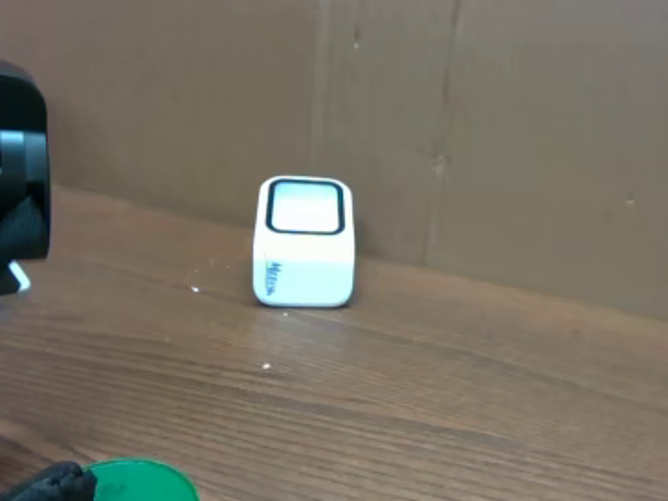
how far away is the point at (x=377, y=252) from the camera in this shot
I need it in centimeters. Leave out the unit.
67.6

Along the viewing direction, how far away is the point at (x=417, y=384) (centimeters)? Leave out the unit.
44.4

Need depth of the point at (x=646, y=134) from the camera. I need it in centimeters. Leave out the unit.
51.7

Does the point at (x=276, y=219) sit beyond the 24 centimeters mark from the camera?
yes

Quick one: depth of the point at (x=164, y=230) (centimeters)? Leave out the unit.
70.7

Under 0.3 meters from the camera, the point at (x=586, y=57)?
no

